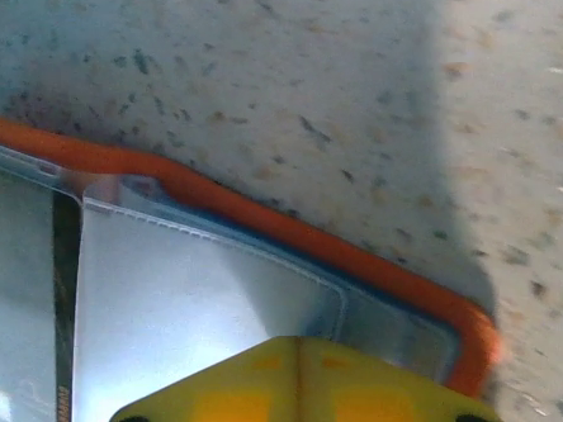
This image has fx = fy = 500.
Query: What depth does the camera see the surface at (487,204) at? Use centimetres.
Result: Around 7.3 cm.
Query: is the surface at (135,94) further away than 18 cm from cam
Yes or no?
Result: No.
Query: Are the camera and the surface at (116,199) separated by more than 20 cm? Yes or no?
Result: No.
